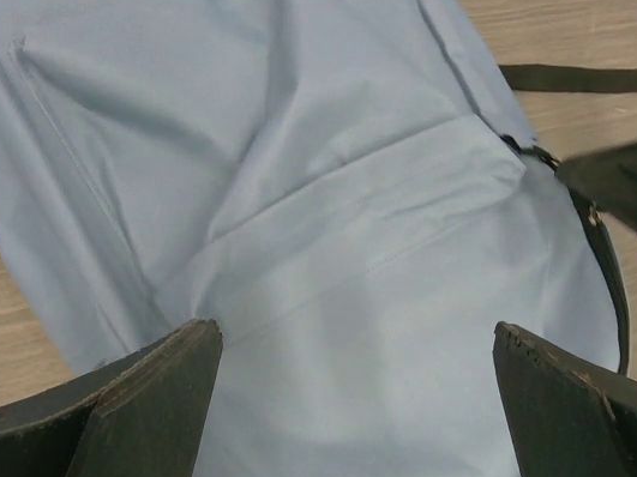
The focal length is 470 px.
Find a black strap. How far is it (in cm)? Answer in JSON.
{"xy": [524, 77], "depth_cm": 42.6}
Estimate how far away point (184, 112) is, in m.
0.25
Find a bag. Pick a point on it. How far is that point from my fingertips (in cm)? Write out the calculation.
Where the fingertips would meet: at (356, 332), depth ≈ 14.9 cm
Bag: at (306, 167), depth ≈ 25.8 cm
Forward = object depth - fingertip depth = 25.8 - 14.9 = 10.9 cm
Right of the fingertips ≈ -3.0 cm
Down from the fingertips ≈ -7.7 cm
Total distance = sqrt(forward^2 + right^2 + down^2) = sqrt(10.9^2 + (-3.0)^2 + (-7.7)^2) = 13.7 cm
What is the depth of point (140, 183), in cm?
23.5
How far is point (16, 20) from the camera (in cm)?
23.5
